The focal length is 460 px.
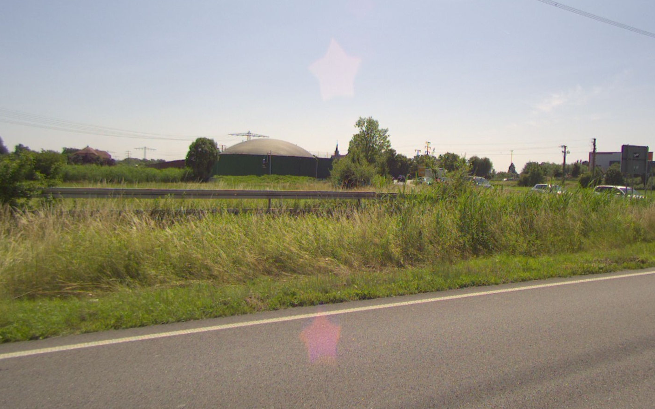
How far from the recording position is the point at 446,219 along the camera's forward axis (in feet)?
38.1

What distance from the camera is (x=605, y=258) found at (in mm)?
10048

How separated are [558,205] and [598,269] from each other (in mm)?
4485

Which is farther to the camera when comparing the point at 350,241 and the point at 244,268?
the point at 350,241

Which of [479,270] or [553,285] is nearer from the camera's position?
[553,285]

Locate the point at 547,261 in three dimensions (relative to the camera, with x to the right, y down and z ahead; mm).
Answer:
(4551, 1133, 9310)

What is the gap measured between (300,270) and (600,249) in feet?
25.5

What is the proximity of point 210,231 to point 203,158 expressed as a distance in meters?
74.0

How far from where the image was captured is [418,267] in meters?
7.80

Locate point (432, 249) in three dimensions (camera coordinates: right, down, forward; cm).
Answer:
(240, 98, 1033)

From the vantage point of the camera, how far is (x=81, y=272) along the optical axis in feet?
22.2

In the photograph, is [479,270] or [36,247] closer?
[36,247]

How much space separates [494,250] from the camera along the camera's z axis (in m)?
10.6

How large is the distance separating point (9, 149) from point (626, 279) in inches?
600

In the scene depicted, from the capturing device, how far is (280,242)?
8537 mm

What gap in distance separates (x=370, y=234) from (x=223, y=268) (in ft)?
11.0

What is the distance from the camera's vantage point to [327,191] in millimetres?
18336

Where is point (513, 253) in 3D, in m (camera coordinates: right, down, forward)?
(4.22, 1.06, 10.20)

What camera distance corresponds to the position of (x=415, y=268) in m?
7.91

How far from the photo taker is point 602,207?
1574 cm

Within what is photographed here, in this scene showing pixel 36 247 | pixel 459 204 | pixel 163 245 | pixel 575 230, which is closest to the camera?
pixel 36 247

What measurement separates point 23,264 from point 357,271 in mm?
4967

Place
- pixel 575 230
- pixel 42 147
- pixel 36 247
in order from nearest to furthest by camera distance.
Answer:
pixel 36 247 < pixel 575 230 < pixel 42 147
